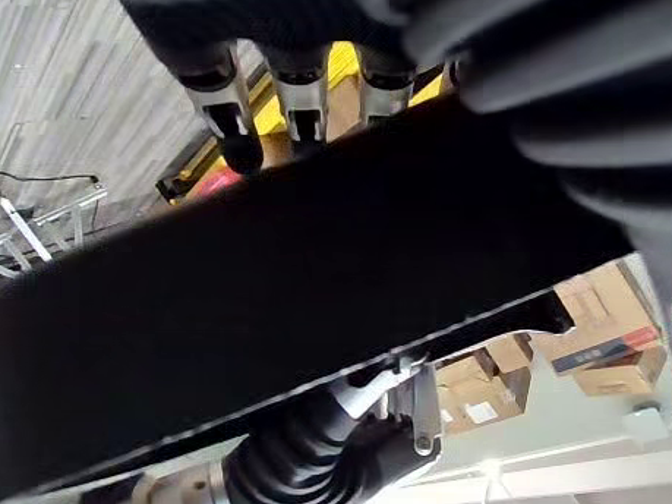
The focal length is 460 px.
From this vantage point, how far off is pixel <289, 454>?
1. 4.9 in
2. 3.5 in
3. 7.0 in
3

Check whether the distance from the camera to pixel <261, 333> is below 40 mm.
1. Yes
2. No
2

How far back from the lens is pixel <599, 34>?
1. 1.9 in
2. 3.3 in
1

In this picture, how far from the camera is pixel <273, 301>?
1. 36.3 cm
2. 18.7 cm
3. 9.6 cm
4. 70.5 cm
3

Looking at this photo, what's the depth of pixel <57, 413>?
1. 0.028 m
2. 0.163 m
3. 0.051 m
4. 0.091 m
4

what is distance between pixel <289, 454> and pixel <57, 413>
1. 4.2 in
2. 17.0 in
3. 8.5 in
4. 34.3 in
1

